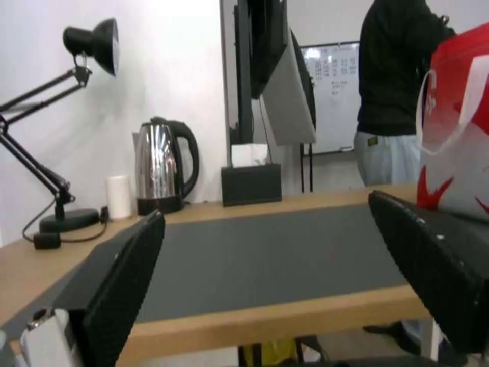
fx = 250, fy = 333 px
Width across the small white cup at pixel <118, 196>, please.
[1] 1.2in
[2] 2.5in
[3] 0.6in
2
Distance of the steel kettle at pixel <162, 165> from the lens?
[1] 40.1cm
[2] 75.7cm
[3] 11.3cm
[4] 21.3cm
2
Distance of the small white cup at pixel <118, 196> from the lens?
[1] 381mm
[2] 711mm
2
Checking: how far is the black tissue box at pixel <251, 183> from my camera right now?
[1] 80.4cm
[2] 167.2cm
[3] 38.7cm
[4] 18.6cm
1
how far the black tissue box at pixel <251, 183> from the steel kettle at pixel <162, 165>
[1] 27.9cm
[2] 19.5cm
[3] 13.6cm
1
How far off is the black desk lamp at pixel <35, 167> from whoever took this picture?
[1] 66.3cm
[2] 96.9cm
1
